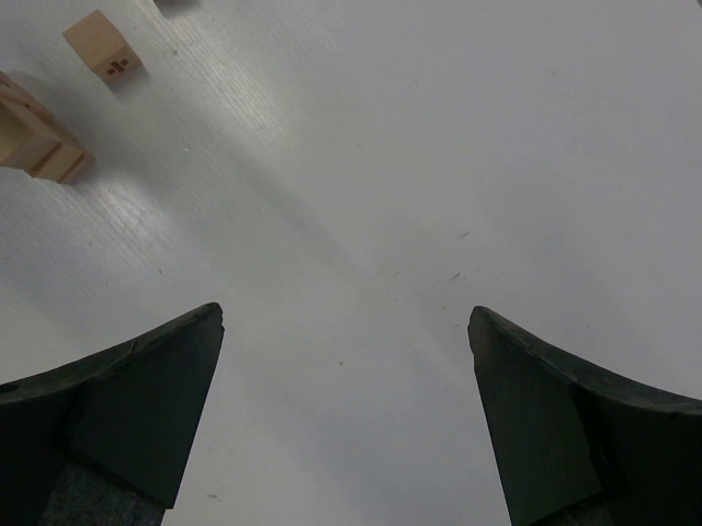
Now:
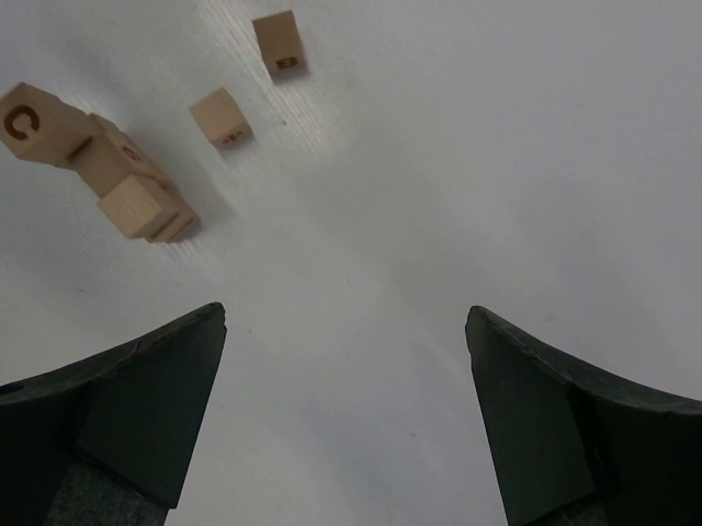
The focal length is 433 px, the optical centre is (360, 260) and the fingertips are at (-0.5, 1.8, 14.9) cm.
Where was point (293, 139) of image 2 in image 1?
[185, 69]
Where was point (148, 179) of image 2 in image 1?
[22, 107]
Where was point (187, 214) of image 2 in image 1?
[75, 149]
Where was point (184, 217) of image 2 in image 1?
[72, 152]
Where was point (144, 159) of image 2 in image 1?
[12, 85]
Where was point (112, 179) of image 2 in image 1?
out of view
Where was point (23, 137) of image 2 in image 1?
out of view
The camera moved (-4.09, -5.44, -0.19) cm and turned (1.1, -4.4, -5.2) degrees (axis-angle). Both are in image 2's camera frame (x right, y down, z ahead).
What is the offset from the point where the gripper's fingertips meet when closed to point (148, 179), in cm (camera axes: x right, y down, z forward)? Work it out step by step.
Same point in image 1: (22, 107)
Lens distortion: small
Without the rotation = (22, 107) rotated by (-1.1, 4.4, 5.2) degrees = (88, 97)
Disparity in y = 97 - 179 = -82 px
Pixels from centre = 97 - 260 = -163 px
Depth = (focal length × move down - pixels from centre × move ahead) / disparity = (433 × (-5.44) - (-163) × (-0.19)) / (-82) = (-2355.52 - 30.97) / (-82) = -2386.49 / (-82) = 29.1 cm
Right of the camera ≈ -14.4 cm
Down from the camera ≈ -5.5 cm
From the fingertips = (right, down, depth) - fingertips = (-14.4, -5.5, 29.1) - (-0.5, 1.8, 14.9) = (-13.9, -7.3, 14.2) cm
Between the fingers? no
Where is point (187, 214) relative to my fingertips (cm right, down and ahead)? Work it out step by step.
Same point in image 1: (75, 149)
Lens distortion: small
Without the rotation = (75, 149) rotated by (-1.1, 4.4, 5.2) degrees = (132, 140)
Disparity in y = 140 - 214 = -74 px
Pixels from centre = 140 - 260 = -120 px
Depth = (focal length × move down - pixels from centre × move ahead) / disparity = (433 × (-5.44) - (-120) × (-0.19)) / (-74) = (-2355.52 - 22.8) / (-74) = -2378.32 / (-74) = 32.1 cm
Right of the camera ≈ -13.0 cm
Down from the camera ≈ -3.5 cm
From the fingertips = (right, down, depth) - fingertips = (-13.0, -3.5, 32.1) - (-0.5, 1.8, 14.9) = (-12.5, -5.3, 17.2) cm
Between the fingers? no
